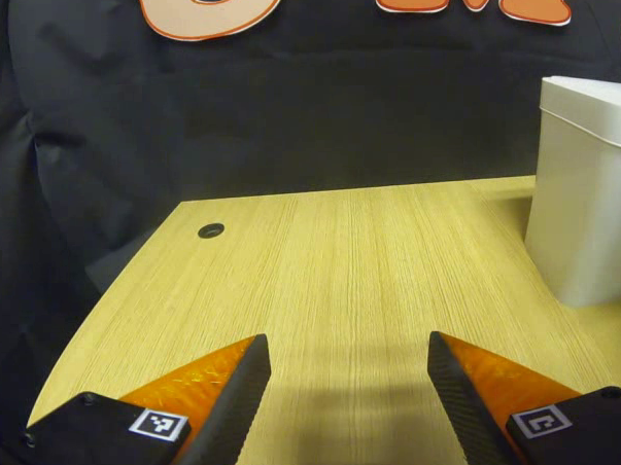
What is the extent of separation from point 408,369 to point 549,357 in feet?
0.55

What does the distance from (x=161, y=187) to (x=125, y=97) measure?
0.752 feet

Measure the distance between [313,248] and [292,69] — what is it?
1.074 feet

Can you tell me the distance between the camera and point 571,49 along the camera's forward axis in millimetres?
361

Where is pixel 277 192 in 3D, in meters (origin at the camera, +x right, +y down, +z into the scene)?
(-0.066, -0.088, 0.649)

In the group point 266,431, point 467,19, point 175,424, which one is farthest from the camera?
point 467,19

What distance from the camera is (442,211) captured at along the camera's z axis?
55.9 cm

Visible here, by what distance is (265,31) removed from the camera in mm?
417

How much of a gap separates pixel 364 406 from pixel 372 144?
1.543 feet

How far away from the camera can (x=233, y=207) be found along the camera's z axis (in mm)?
647

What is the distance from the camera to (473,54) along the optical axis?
1.353 ft

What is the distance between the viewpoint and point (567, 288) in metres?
0.32

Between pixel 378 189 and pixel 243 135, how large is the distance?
0.29 m

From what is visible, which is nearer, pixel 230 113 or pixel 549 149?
pixel 549 149

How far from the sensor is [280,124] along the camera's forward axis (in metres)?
0.54

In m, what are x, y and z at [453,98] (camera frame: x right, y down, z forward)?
(0.240, -0.256, 0.476)

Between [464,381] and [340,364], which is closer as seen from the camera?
[464,381]

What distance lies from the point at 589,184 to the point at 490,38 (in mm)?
336

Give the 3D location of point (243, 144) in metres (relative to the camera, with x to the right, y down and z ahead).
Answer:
(-0.125, -0.178, 0.571)

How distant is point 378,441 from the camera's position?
25.1 cm

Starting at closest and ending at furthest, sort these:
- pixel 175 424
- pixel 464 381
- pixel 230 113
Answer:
pixel 175 424 → pixel 464 381 → pixel 230 113

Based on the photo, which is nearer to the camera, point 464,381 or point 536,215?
point 464,381

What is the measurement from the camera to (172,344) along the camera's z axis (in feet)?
1.23
